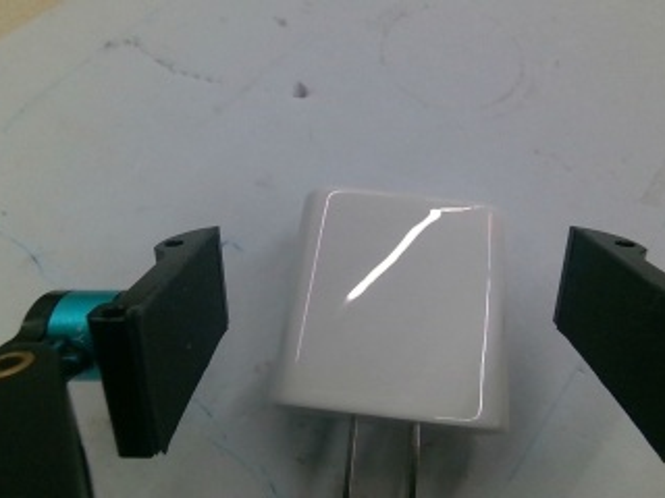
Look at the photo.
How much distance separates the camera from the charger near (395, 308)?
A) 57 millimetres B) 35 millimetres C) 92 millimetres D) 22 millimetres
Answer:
C
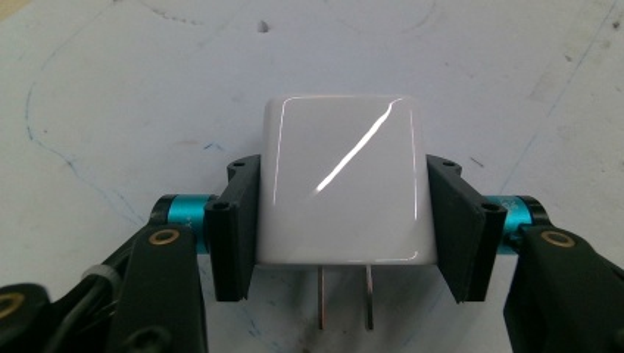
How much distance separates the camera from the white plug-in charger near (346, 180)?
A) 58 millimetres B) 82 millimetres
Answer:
B
